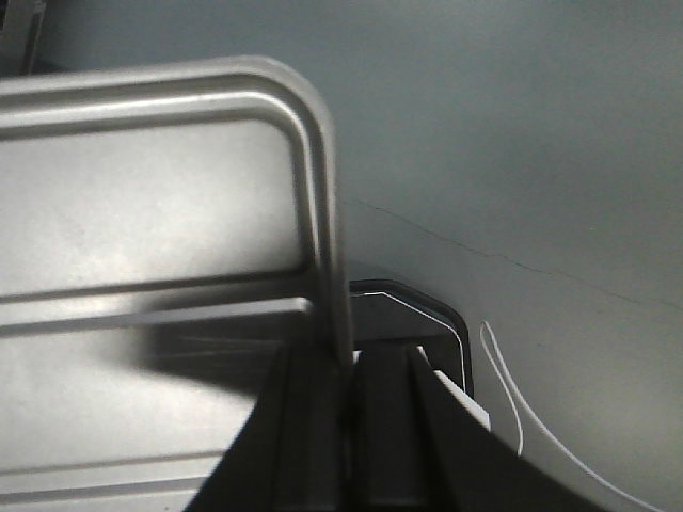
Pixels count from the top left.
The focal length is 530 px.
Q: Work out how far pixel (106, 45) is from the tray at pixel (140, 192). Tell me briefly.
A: Close to 1149 mm.
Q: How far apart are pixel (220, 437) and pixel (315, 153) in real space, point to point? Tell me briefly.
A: roughly 74 mm
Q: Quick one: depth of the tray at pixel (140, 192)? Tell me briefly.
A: Looks like 115 mm.
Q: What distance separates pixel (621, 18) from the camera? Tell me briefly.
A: Close to 951 mm.
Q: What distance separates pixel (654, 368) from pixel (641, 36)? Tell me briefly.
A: Roughly 618 mm in a straight line.
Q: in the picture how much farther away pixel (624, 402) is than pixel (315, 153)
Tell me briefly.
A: About 899 mm.
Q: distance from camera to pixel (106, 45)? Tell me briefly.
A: 1103 mm, roughly.
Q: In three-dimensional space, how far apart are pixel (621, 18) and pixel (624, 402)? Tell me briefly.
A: 713 mm
